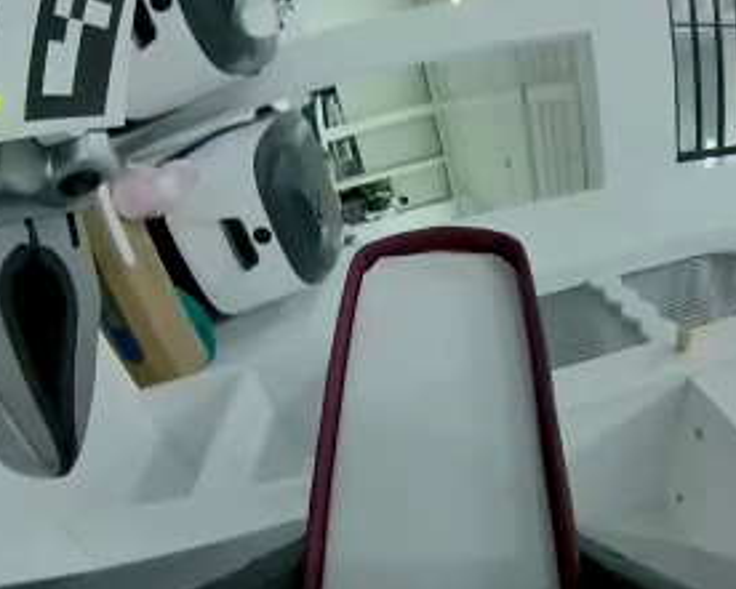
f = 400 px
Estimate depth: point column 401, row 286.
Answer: About 102 mm
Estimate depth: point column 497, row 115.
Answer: About 3531 mm
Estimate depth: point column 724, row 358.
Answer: About 319 mm
